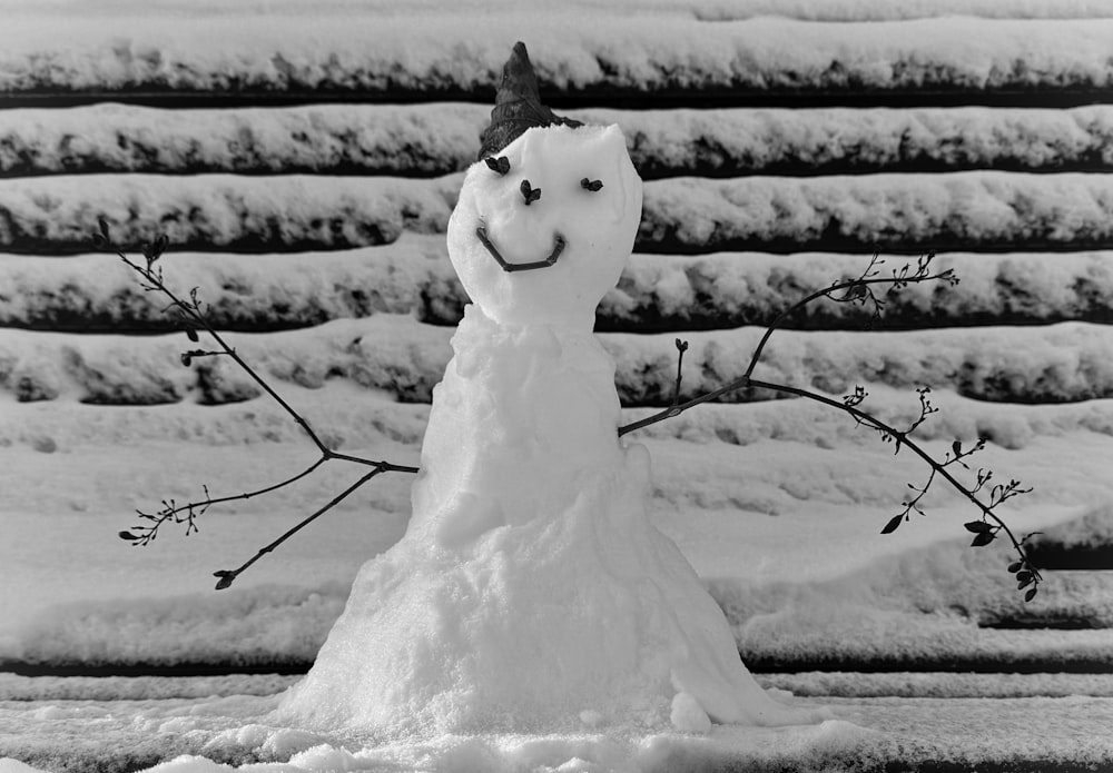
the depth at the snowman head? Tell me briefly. 84.1 cm.
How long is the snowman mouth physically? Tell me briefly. Around 4.7 cm, longest side.
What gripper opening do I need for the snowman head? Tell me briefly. Probably around 10.6 cm.
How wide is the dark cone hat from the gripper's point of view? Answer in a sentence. I'd estimate 5.6 cm.
